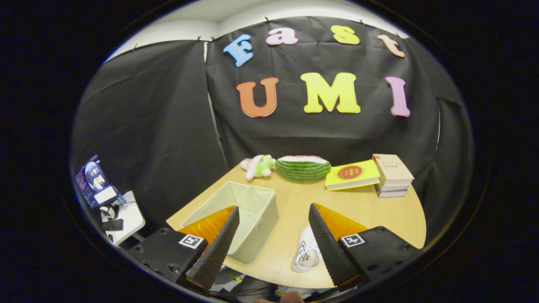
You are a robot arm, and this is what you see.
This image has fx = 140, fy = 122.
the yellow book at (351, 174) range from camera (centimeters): 57.8
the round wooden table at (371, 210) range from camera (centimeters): 41.5
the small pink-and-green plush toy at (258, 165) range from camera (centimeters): 74.1
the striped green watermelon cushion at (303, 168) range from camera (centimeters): 64.5
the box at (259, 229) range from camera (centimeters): 32.7
